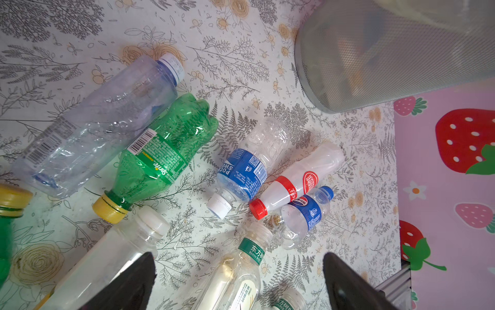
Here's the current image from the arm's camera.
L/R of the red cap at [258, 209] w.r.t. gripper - right
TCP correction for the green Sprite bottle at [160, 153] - left: 8.2 centimeters; up: 1.4 centimeters
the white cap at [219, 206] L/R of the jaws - left
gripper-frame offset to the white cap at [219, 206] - left: 2.6 centimeters; down: 6.3 centimeters; forward: 12.1 centimeters
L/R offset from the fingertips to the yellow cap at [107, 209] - left: 13.1 centimeters
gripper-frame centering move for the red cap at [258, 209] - right: 3.3 centimeters; down: 10.4 centimeters
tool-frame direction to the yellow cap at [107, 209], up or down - down
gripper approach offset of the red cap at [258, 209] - 16.1 centimeters
